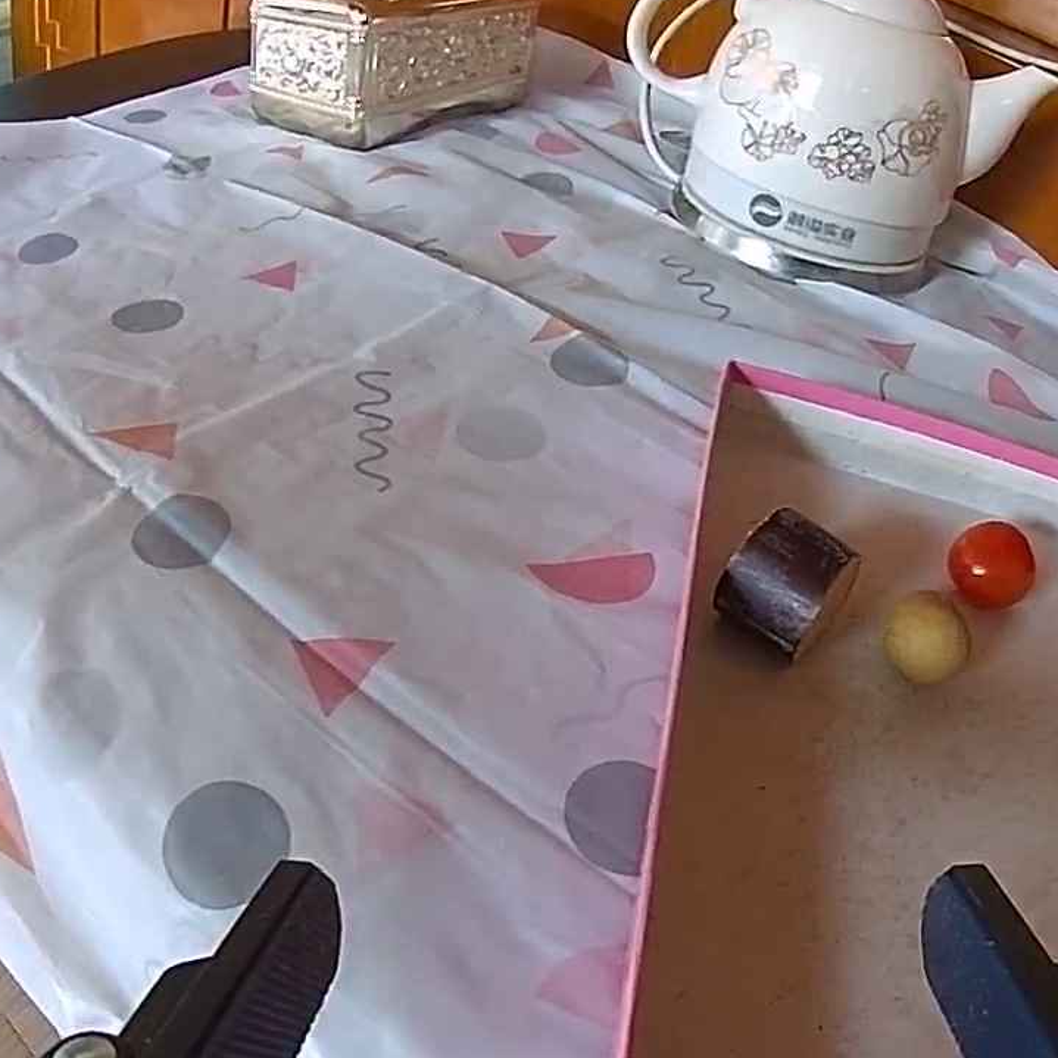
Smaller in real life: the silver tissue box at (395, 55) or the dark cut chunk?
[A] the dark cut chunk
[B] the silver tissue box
[A] the dark cut chunk
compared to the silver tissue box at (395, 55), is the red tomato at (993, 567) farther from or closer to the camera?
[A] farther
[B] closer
[B] closer
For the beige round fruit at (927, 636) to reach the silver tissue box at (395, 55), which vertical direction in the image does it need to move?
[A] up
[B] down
[A] up
